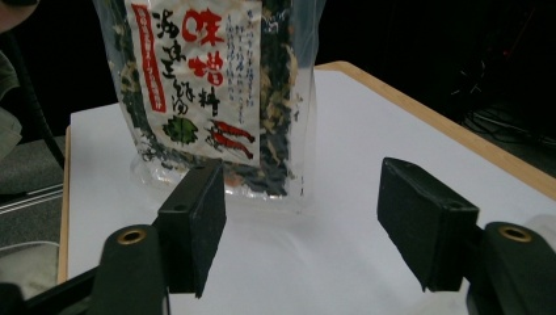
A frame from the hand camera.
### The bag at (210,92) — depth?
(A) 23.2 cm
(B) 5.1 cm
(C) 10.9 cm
A

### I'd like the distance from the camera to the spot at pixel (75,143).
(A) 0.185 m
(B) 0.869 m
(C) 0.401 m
C

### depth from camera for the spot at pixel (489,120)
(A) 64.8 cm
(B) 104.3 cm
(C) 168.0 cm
C

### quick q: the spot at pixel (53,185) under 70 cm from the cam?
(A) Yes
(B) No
B

